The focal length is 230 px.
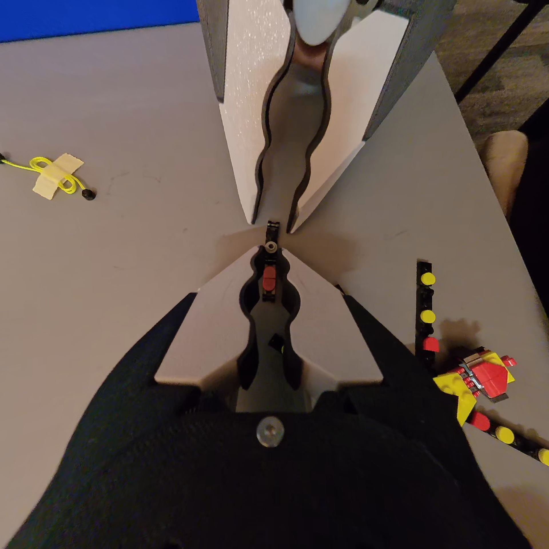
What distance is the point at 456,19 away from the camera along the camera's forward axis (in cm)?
122.7

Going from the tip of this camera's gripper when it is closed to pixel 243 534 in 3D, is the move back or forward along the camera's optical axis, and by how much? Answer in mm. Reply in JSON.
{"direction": "back", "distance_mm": 115}

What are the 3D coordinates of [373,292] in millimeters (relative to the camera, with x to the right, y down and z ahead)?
(66, 12, 154)

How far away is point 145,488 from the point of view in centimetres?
4.2

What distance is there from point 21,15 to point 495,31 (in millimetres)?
2043

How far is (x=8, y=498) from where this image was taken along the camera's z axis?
121mm

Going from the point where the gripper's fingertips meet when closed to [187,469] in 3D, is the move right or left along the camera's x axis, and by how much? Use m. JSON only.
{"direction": "left", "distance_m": 0.017}

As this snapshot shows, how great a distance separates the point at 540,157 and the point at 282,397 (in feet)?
0.891

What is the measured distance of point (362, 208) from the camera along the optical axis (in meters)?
0.166

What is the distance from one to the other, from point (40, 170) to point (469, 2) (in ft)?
7.129

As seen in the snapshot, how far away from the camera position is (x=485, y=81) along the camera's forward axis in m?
1.169

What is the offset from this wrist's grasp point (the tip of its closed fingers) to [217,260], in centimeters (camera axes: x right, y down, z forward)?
(-3.8, 0.5, 0.1)

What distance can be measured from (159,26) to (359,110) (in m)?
0.210

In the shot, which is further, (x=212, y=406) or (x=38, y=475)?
(x=38, y=475)

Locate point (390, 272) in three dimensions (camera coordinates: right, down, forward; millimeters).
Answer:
(79, -2, 157)

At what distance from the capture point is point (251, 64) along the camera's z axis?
0.316ft

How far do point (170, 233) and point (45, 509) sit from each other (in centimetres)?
13.7

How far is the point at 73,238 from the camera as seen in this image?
0.152 meters

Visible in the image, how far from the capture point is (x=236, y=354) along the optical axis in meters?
0.071

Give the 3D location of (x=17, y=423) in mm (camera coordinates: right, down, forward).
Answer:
(-143, 83, 128)

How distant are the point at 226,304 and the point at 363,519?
0.068m

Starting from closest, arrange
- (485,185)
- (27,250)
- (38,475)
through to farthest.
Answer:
1. (38,475)
2. (27,250)
3. (485,185)

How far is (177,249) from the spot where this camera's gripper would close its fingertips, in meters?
0.065

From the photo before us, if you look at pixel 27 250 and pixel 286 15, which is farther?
pixel 27 250

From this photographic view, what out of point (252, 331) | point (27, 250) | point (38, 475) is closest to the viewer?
point (252, 331)

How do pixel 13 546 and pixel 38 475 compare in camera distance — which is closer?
pixel 13 546

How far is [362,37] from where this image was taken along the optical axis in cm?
9.0
